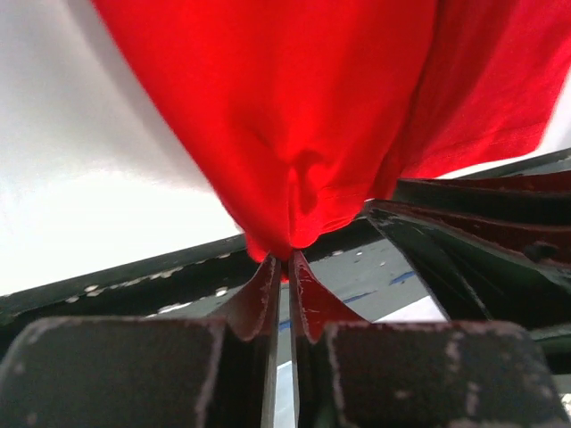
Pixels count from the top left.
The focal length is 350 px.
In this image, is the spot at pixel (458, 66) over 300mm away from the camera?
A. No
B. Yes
A. No
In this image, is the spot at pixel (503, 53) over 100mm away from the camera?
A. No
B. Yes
B. Yes
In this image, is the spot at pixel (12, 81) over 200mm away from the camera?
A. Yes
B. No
B. No
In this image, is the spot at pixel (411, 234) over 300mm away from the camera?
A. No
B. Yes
A. No
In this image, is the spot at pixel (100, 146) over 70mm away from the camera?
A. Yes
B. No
A. Yes
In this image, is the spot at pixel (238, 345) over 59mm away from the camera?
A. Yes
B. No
B. No
